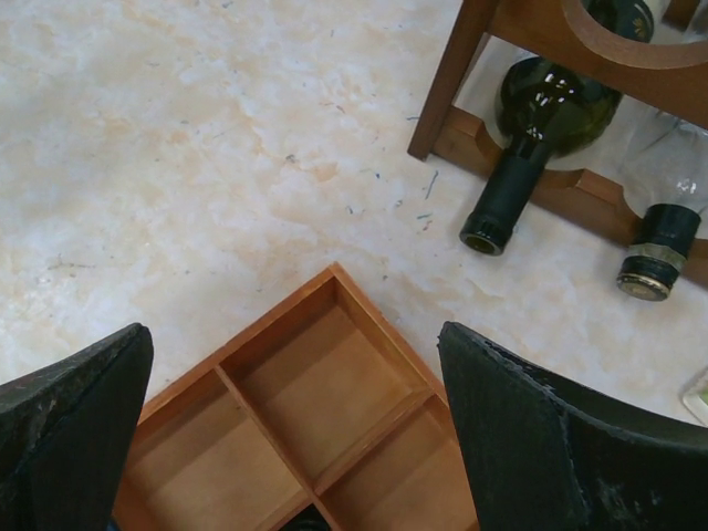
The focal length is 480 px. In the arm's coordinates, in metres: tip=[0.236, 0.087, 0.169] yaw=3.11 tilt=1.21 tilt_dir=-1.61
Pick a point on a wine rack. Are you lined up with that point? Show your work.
Wine rack: at (685, 76)
Going straight down, the gripper lands at: (295, 386)
Offset right in the image ≈ 0.168 m
Offset up in the image ≈ 0.116 m
Image right, in the arm's axes = (cos(yaw), sin(yaw)) = (cos(3.11), sin(3.11)) = (-1.000, 0.032)
Image up, in the arm's axes = (-sin(yaw), cos(yaw)) = (-0.032, -1.000)
Move = offset right * image right + offset up * image up = 0.168 * (-1.000, 0.032) + 0.116 * (-0.032, -1.000) = (-0.172, -0.111) m
Target = tip + move = (0.236, 0.087) + (-0.172, -0.111) = (0.064, -0.024) m
Distance to move = sqrt((-0.172)^2 + (-0.111)^2) = 0.205 m
Lined up (within 0.02 m)? 0.205 >= 0.02, so no
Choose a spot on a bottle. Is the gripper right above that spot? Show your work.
Bottle: at (554, 110)
Going straight down, the gripper lands at: (295, 386)
Offset right in the image ≈ 0.159 m
Offset up in the image ≈ 0.160 m
Image right, in the arm's axes = (cos(yaw), sin(yaw)) = (cos(3.11), sin(3.11)) = (-1.000, 0.032)
Image up, in the arm's axes = (-sin(yaw), cos(yaw)) = (-0.032, -1.000)
Move = offset right * image right + offset up * image up = 0.159 * (-1.000, 0.032) + 0.160 * (-0.032, -1.000) = (-0.164, -0.155) m
Target = tip + move = (0.236, 0.087) + (-0.164, -0.155) = (0.072, -0.068) m
Distance to move = sqrt((-0.164)^2 + (-0.155)^2) = 0.226 m
Lined up (within 0.02 m)? 0.226 >= 0.02, so no
